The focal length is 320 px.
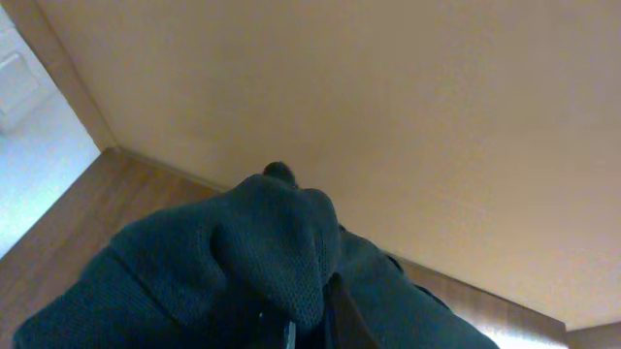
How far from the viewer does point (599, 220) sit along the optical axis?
0.315 metres

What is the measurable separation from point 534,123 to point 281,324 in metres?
0.284

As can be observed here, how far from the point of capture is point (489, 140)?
0.286 m

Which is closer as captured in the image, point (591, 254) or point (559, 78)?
point (559, 78)

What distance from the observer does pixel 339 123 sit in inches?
13.17

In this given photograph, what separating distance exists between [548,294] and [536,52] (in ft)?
1.290

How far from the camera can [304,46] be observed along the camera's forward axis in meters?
0.277

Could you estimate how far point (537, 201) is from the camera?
32.2cm

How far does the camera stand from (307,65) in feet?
0.954

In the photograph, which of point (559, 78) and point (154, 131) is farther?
point (154, 131)

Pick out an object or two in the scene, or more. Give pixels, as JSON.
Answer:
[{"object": "bunched dark garment", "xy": [243, 242]}]

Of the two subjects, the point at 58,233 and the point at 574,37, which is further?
the point at 58,233

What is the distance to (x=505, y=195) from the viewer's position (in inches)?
13.06

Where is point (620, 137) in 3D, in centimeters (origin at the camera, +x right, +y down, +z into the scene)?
(24.3, -2.8, 24.3)

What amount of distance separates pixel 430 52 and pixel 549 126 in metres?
0.117

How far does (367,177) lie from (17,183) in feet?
1.499

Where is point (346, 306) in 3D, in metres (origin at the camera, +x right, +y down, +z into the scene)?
(0.009, 0.029, 0.069)

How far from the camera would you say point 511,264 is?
0.424m
